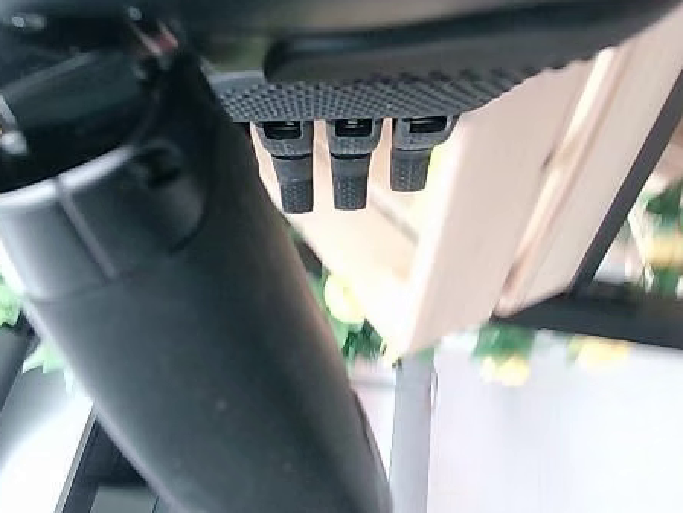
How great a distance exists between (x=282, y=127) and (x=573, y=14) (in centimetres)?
8.1

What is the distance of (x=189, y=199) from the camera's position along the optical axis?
5.5cm

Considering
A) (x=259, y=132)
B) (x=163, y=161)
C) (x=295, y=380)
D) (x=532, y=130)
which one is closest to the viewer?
(x=163, y=161)

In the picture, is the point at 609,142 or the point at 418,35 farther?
the point at 609,142

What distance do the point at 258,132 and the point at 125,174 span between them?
85mm

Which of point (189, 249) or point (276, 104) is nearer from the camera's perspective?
point (189, 249)

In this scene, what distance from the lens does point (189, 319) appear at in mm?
60

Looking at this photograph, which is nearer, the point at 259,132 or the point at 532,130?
the point at 259,132

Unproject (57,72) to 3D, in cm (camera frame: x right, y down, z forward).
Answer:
(-3.2, -2.1, 4.8)

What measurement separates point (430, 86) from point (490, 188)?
5.08 inches

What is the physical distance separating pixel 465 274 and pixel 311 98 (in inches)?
6.36

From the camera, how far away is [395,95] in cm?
8.1

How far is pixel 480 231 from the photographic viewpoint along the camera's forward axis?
21.0cm

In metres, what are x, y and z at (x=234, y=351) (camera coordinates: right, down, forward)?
(-0.016, 0.014, 0.065)

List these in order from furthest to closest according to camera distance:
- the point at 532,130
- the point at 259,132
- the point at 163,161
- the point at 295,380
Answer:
the point at 532,130
the point at 259,132
the point at 295,380
the point at 163,161

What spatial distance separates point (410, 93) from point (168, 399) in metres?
0.063

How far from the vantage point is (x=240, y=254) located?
6.2 centimetres

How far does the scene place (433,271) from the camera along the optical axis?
209 millimetres

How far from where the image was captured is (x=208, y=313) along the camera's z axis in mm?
61

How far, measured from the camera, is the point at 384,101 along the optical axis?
3.28 inches

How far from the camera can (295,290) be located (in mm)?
73

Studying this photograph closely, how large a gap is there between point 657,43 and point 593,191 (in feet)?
0.224

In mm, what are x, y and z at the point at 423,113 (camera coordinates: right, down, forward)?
(16, -29, 96)
